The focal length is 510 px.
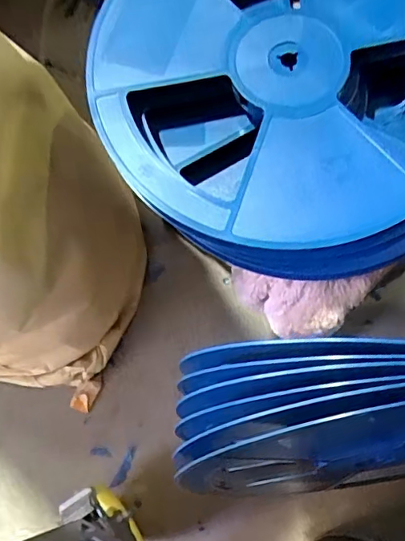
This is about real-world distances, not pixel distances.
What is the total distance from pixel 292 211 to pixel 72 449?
1.577 feet

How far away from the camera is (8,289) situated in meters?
0.510

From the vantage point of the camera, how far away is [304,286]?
0.439 m

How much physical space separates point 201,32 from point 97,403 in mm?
480

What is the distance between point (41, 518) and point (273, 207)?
532 mm

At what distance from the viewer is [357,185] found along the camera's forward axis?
39.1cm

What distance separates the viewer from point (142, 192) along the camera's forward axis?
0.418 m

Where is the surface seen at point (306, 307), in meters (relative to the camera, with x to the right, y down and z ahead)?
(0.093, 0.033, 0.448)

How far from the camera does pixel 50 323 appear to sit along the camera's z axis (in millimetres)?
610

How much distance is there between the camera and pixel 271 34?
445 mm

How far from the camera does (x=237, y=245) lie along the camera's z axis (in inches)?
15.60

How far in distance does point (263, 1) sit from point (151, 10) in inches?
4.77

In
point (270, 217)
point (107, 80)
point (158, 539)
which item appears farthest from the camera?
point (158, 539)

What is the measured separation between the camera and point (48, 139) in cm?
56.3

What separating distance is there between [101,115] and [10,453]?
18.87 inches

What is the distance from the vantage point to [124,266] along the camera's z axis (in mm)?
714

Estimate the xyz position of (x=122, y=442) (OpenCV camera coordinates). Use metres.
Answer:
(-0.110, 0.239, 0.701)

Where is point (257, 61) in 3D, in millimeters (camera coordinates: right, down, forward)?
(47, -167, 439)

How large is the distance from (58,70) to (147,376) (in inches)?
20.73

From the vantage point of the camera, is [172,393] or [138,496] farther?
[172,393]

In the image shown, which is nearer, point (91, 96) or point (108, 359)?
point (91, 96)

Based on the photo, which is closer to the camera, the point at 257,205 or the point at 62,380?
the point at 257,205

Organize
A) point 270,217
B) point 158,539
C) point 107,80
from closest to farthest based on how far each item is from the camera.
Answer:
1. point 270,217
2. point 107,80
3. point 158,539
